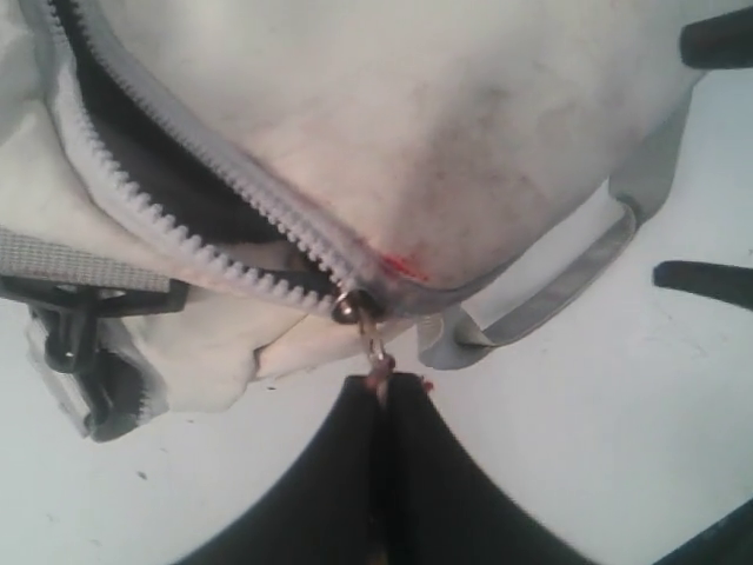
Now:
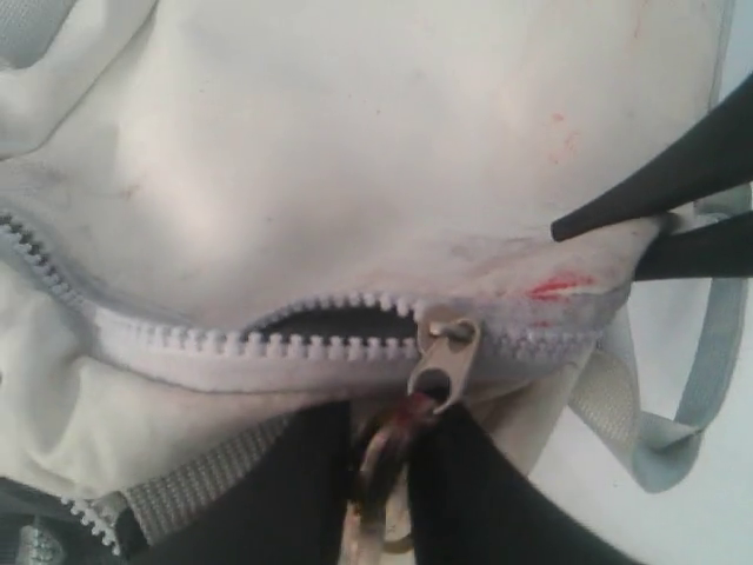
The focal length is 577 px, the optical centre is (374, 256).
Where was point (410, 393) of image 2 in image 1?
moved
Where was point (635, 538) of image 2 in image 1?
[488, 392]
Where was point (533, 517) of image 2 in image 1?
on the gripper
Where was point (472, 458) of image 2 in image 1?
on the gripper
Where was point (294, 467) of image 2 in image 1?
on the gripper
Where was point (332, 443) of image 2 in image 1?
on the gripper
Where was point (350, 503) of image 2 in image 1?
moved
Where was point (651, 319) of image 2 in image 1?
[571, 244]
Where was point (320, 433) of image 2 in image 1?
on the gripper
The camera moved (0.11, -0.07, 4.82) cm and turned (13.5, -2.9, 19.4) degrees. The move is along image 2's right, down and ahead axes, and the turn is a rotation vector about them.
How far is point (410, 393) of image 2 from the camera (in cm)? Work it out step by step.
Match in image 1: it moved, so can't triangulate
Estimated depth: about 9.3 cm
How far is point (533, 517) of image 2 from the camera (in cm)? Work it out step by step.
Match in image 1: it moves with the camera, so can't triangulate
Estimated depth: about 7.0 cm
